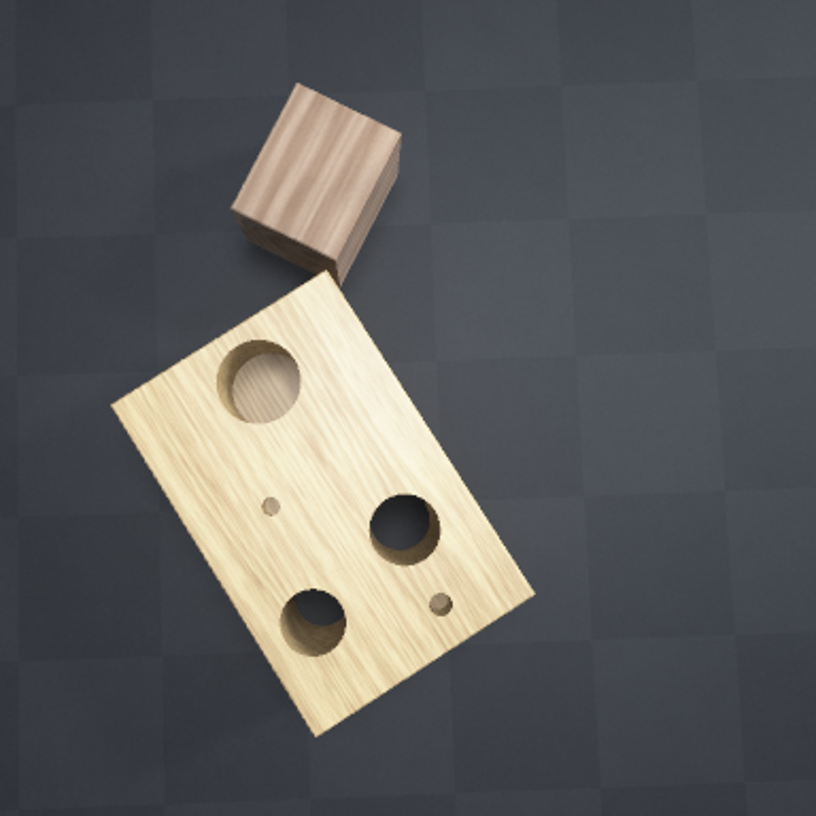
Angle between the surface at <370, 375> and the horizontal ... 0 deg
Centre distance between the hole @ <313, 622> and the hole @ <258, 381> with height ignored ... 3.2 inches
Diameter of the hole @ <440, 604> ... 0.3 inches
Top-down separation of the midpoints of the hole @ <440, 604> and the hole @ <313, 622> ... 1.6 inches
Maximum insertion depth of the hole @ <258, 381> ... 1.2 inches
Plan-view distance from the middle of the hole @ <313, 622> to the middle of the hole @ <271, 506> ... 1.6 inches
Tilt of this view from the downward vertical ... 5 deg
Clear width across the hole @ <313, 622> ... 0.9 inches
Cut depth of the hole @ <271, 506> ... 0.3 inches
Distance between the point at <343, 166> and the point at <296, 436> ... 3.8 inches
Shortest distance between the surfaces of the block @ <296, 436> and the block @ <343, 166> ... 0.2 inches
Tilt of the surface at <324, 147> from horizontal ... 0 deg
